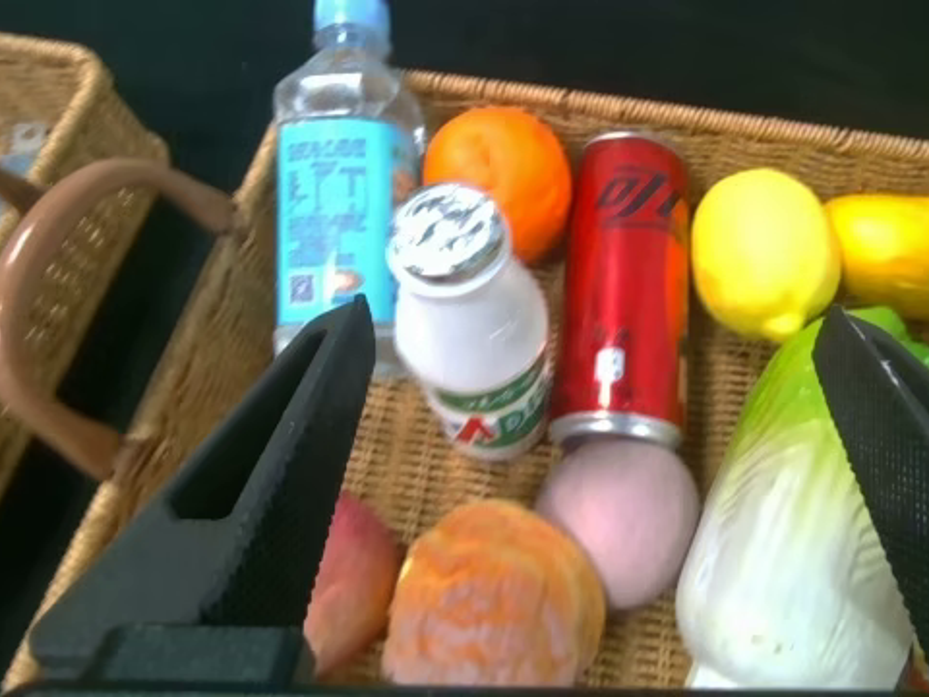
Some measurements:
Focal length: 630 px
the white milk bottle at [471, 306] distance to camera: 17.5 cm
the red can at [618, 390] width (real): 5.3 cm
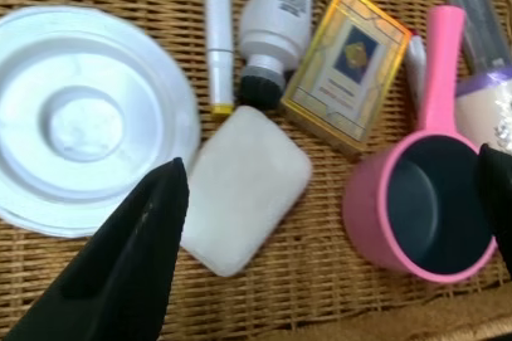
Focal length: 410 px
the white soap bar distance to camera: 22.5 cm
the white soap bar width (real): 5.6 cm
